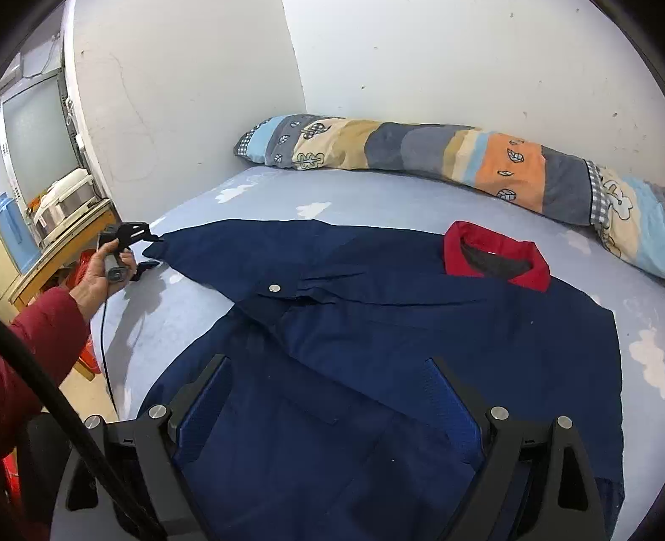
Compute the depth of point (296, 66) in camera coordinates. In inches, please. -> Roughly 41.7 inches
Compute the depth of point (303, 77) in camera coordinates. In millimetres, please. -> Roughly 1113 millimetres
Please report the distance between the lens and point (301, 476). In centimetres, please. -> Roughly 14.9 centimetres
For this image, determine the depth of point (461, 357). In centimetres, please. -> Roughly 21.6 centimetres
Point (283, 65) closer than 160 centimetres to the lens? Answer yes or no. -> Yes
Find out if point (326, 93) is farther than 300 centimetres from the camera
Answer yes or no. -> No
